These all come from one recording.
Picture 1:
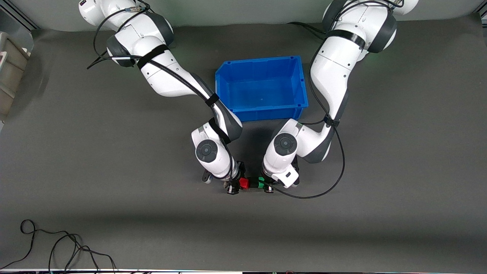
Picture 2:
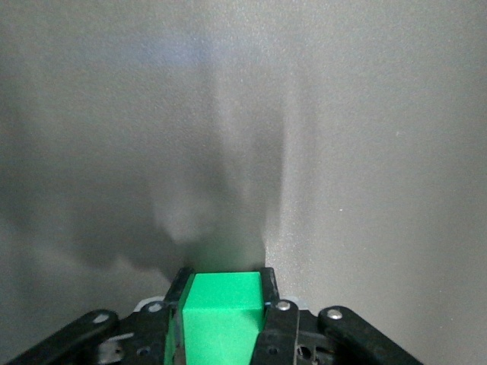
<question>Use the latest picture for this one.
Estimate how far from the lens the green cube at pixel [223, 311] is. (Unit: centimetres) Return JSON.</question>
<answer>{"result_cm": 12}</answer>
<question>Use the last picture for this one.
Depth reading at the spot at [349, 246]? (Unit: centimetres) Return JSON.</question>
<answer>{"result_cm": 17}</answer>
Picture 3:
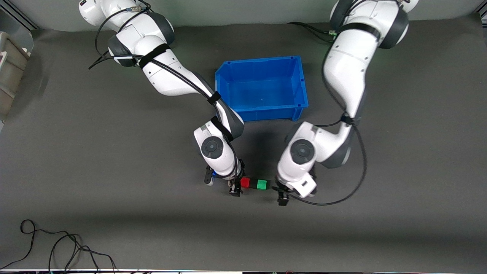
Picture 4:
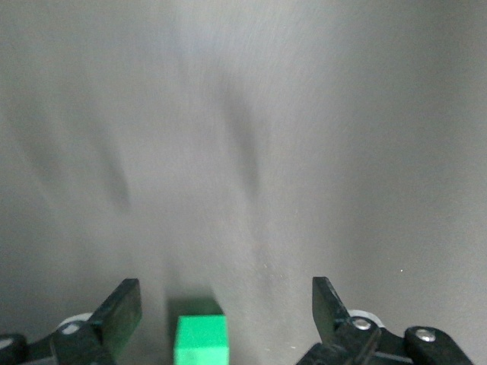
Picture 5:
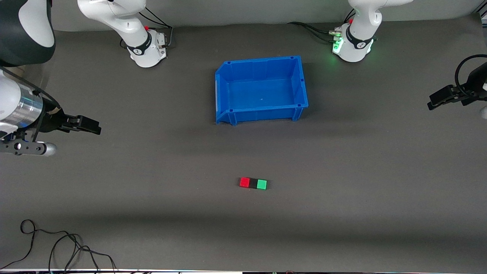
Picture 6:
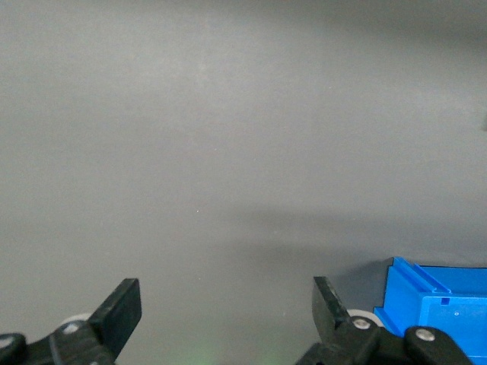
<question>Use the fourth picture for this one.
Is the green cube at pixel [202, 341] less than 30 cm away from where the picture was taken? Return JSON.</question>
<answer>{"result": true}</answer>
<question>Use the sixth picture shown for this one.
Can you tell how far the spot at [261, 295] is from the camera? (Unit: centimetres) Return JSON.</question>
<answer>{"result_cm": 61}</answer>
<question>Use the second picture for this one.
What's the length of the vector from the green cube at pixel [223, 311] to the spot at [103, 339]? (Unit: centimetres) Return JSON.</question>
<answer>{"result_cm": 5}</answer>
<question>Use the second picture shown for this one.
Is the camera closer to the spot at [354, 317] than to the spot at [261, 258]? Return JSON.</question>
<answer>{"result": true}</answer>
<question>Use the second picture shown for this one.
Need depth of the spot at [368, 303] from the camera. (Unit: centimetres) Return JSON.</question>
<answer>{"result_cm": 18}</answer>
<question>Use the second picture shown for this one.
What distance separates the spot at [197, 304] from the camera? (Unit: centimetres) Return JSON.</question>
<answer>{"result_cm": 13}</answer>
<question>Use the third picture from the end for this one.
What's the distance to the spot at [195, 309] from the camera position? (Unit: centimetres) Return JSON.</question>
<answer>{"result_cm": 23}</answer>
